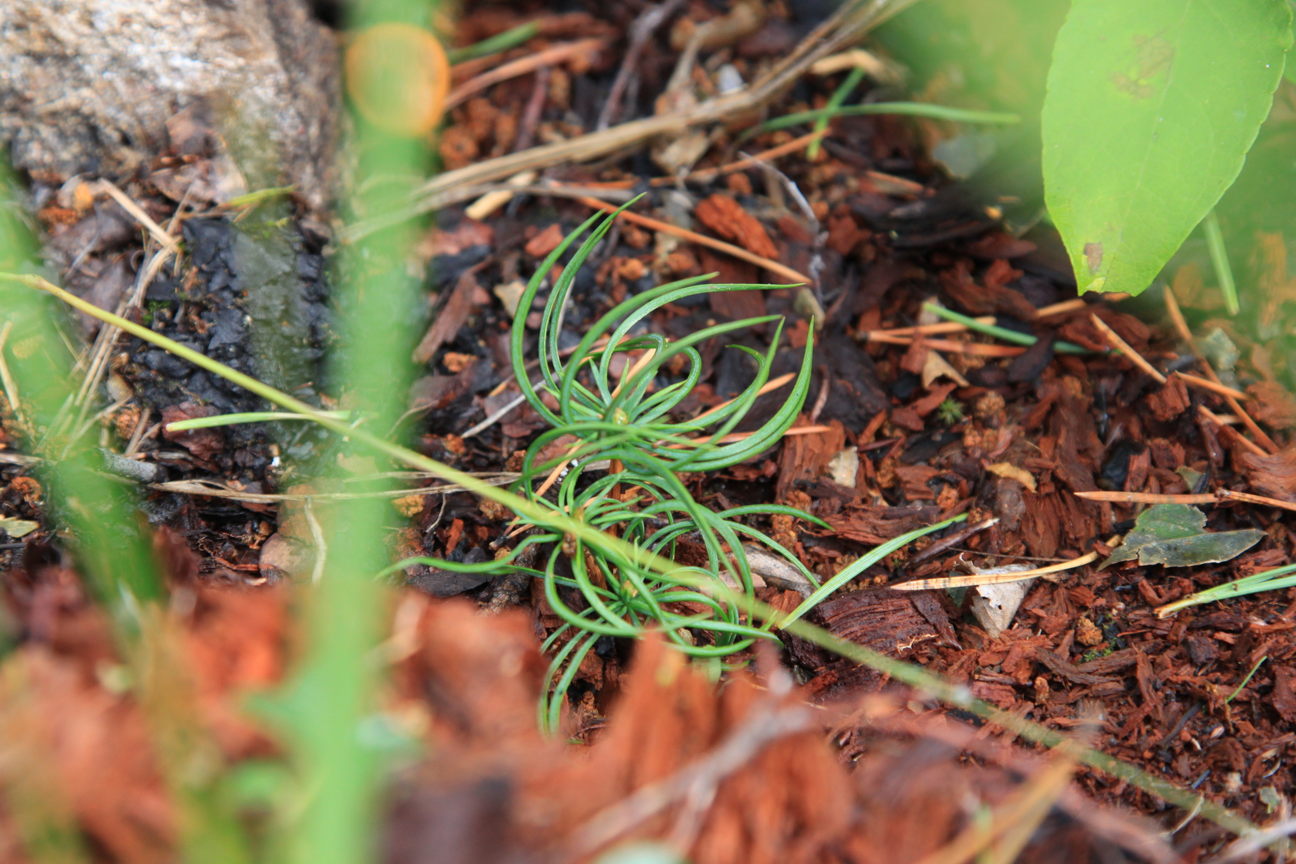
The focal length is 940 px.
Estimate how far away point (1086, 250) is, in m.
0.133
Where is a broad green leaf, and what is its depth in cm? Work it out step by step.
Pixel: (1179, 539)
Endpoints: (1099, 565), (1264, 535)
Apparent size = sqrt((1264 - 1099)^2 + (565 - 535)^2) = 168 px
Physical size: about 2.5 cm
Depth = focal length * physical size / apparent size = 940 * 2.5 / 168 = 14.0 cm
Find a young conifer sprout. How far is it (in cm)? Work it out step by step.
Pixel: (641, 478)
Endpoints: (603, 214), (681, 649)
Apparent size = sqrt((681 - 603)^2 + (649 - 214)^2) = 442 px
Physical size: about 5.7 cm
Depth = focal length * physical size / apparent size = 940 * 5.7 / 442 = 12.1 cm
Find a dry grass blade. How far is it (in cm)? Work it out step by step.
Pixel: (996, 575)
Endpoints: (891, 586), (1095, 560)
Apparent size = sqrt((1095 - 891)^2 + (586 - 560)^2) = 206 px
Physical size: about 3.1 cm
Depth = focal length * physical size / apparent size = 940 * 3.1 / 206 = 14.1 cm
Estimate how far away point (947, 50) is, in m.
0.192
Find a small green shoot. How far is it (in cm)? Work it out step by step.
Pixel: (884, 110)
Endpoints: (739, 138), (1016, 116)
Apparent size = sqrt((1016 - 739)^2 + (138 - 116)^2) = 278 px
Physical size: about 5.4 cm
Depth = focal length * physical size / apparent size = 940 * 5.4 / 278 = 18.3 cm
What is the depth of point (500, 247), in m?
0.172
